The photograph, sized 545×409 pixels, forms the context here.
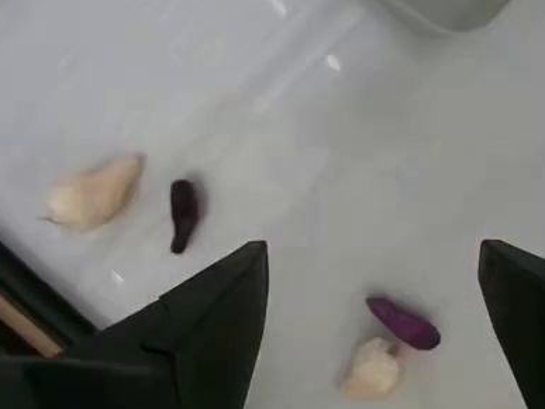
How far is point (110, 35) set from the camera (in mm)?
326

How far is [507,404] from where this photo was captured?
344 mm

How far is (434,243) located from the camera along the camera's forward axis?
0.321 metres

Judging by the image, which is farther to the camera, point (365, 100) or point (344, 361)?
point (344, 361)

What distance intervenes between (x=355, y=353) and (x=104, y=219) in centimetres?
21.3

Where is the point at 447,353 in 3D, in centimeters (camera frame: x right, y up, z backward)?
(13.5, -11.5, -34.2)

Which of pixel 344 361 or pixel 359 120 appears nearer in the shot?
pixel 359 120

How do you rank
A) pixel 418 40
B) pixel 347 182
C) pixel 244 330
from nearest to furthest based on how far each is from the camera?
pixel 244 330 < pixel 418 40 < pixel 347 182

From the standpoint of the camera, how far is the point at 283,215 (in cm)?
33.7

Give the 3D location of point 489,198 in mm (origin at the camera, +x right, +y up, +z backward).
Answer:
(153, 4, -305)

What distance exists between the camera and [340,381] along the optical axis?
1.198ft

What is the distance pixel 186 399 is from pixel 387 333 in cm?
30.8

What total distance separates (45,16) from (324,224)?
24.2 cm

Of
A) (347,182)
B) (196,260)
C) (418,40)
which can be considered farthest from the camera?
(196,260)

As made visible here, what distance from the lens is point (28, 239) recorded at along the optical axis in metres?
0.381

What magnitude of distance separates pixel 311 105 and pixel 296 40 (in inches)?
1.73

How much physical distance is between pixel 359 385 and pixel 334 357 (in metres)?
0.034

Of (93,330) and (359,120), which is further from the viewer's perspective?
(93,330)

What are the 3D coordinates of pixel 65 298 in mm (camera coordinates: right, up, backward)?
(-163, -74, -389)

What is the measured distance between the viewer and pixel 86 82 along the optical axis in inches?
13.31

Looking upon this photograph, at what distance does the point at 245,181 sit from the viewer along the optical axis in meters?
0.336

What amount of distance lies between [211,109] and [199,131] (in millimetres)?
19

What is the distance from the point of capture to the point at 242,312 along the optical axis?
0.086 m
